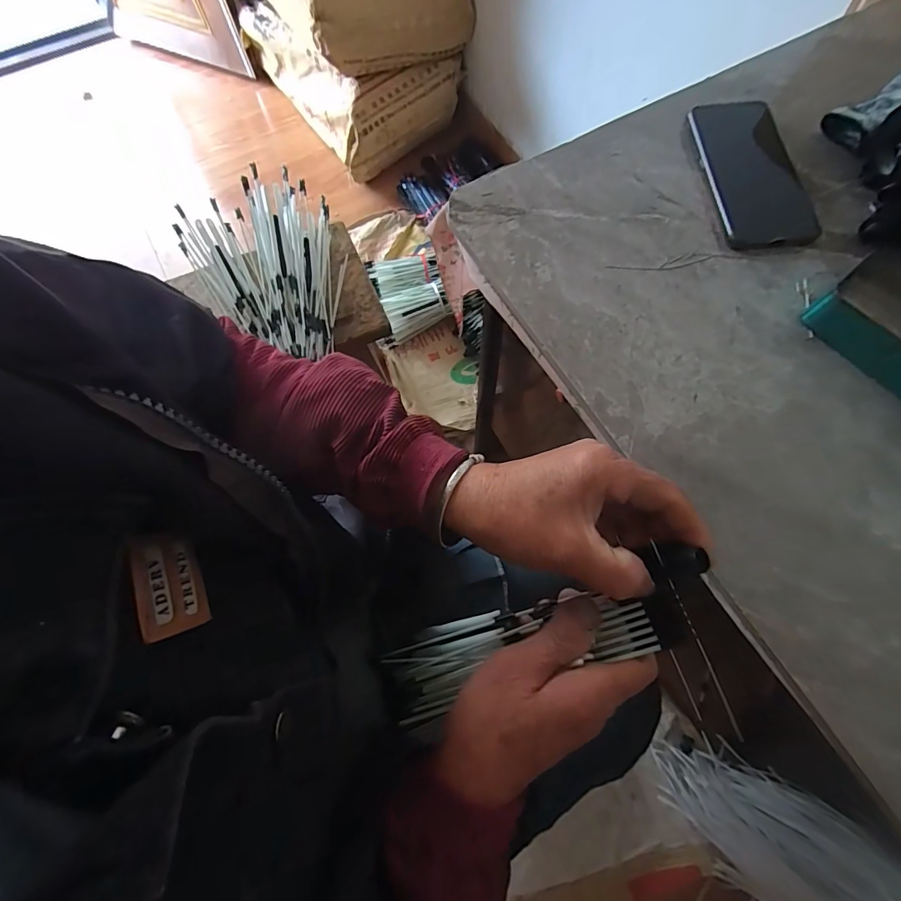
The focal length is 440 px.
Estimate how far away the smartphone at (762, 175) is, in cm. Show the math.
Edges: (732, 102), (778, 246)
True size parallel to the image plane: about 13.9 cm
Size in the image = sqrt((778 - 732)^2 + (246 - 102)^2) = 151 px
Depth = focal length * true size / size in the image = 440 * 13.9 / 151 = 40.5 cm
